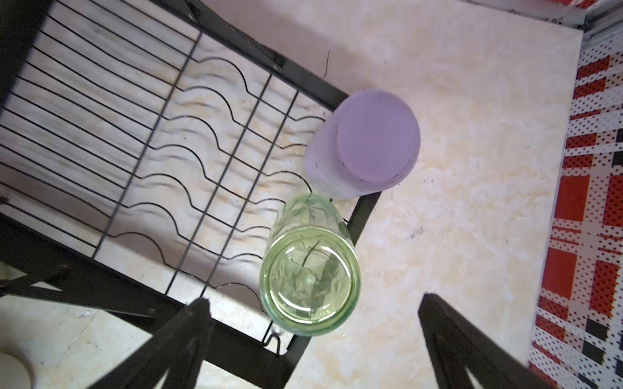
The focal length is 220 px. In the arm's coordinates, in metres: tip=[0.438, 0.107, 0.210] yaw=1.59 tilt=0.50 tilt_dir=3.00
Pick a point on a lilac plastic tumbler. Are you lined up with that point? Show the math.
Lilac plastic tumbler: at (362, 151)
Spot straight below the gripper: (308, 278)
Error right in the picture ≈ 0.035 m
Error up in the picture ≈ 0.076 m
Picture right, in the arm's axes = (cos(yaw), sin(yaw)) = (cos(1.59), sin(1.59)) = (-0.019, 1.000)
Picture up, in the arm's axes = (-sin(yaw), cos(yaw)) = (-1.000, -0.019)
Move = error right × picture right + error up × picture up = 0.035 × (-0.019, 1.000) + 0.076 × (-1.000, -0.019) = (-0.077, 0.034) m
Target = tip + move = (0.438, 0.107) + (-0.077, 0.034) = (0.361, 0.141) m
Distance to move = √((-0.077)² + 0.034²) = 0.084 m
Lined up (within 0.02 m)? 0.084 ≥ 0.02, so no
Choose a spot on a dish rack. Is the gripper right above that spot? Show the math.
Dish rack: at (161, 120)
Spot straight below the gripper: (308, 278)
Error right in the picture ≈ -0.168 m
Error up in the picture ≈ 0.130 m
Picture right, in the arm's axes = (cos(yaw), sin(yaw)) = (cos(1.59), sin(1.59)) = (-0.019, 1.000)
Picture up, in the arm's axes = (-sin(yaw), cos(yaw)) = (-1.000, -0.019)
Move = error right × picture right + error up × picture up = -0.168 × (-0.019, 1.000) + 0.130 × (-1.000, -0.019) = (-0.127, -0.170) m
Target = tip + move = (0.438, 0.107) + (-0.127, -0.170) = (0.311, -0.063) m
Distance to move = √((-0.127)² + (-0.170)²) = 0.212 m
Lined up (within 0.02 m)? 0.212 ≥ 0.02, so no
